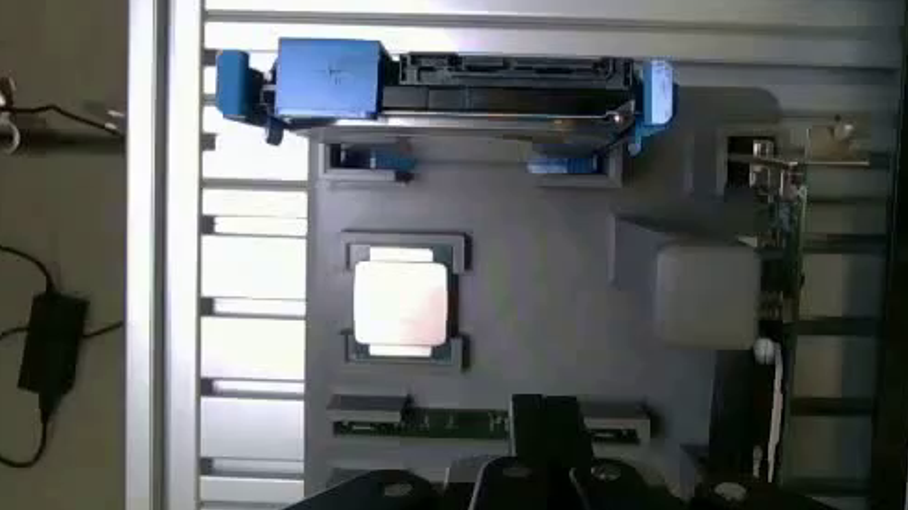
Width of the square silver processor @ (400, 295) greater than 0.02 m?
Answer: Yes.
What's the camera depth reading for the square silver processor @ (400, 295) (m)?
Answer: 0.325 m.
